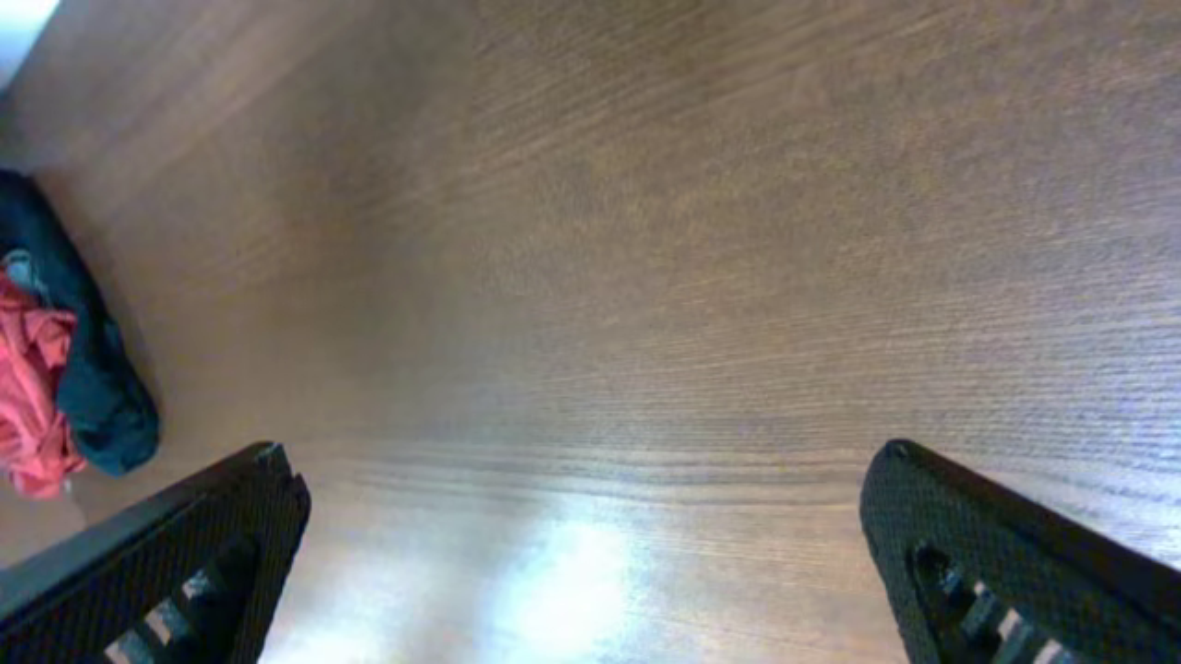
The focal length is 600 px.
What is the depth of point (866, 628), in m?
0.257
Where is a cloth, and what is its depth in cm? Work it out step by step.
Position in the image: (39, 458)
Edge pixels: (42, 310), (42, 497)
Span in pixels = 497 - 310 = 187 px
True span: about 18.0 cm
Distance from the camera = focal length * true span / span in pixels = 600 * 18.0 / 187 = 57.8 cm
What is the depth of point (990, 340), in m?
0.200
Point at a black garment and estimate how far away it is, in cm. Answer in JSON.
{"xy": [104, 399], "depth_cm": 56.8}
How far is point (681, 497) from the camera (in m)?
0.288
